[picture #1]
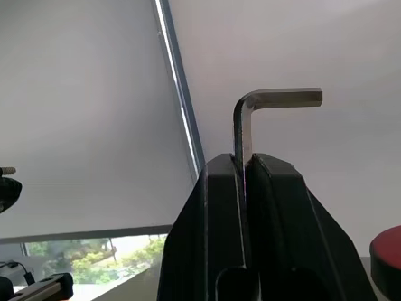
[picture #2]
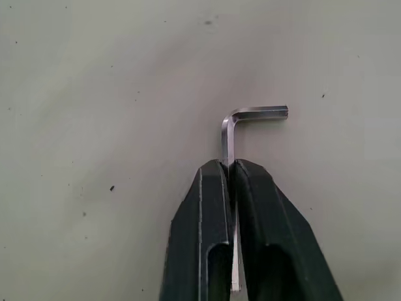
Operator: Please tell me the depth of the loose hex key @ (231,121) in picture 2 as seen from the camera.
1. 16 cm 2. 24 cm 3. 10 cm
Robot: 3
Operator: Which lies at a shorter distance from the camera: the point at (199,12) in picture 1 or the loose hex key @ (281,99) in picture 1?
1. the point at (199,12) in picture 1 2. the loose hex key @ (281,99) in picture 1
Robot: 2
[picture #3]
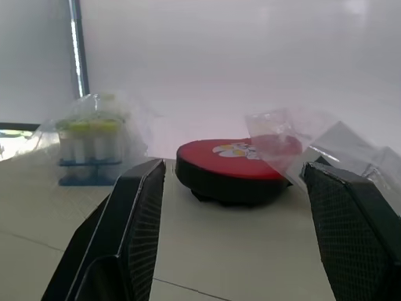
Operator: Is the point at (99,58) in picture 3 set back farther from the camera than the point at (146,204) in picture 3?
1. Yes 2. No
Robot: 1
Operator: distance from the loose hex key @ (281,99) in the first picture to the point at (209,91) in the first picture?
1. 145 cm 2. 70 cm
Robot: 2
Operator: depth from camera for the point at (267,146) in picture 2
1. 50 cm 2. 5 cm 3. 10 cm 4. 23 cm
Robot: 3
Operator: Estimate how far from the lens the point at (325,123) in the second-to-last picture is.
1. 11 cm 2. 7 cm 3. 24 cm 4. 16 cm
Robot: 1
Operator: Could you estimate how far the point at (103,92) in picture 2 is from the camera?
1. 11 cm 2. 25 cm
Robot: 1
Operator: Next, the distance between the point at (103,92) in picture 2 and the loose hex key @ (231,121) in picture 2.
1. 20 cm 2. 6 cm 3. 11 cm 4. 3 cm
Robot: 2
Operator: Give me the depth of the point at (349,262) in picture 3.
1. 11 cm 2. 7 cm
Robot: 2
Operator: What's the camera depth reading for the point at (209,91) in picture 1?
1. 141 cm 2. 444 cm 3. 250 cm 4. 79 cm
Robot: 4
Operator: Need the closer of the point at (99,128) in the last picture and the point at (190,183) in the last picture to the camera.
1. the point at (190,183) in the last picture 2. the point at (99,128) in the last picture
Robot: 1
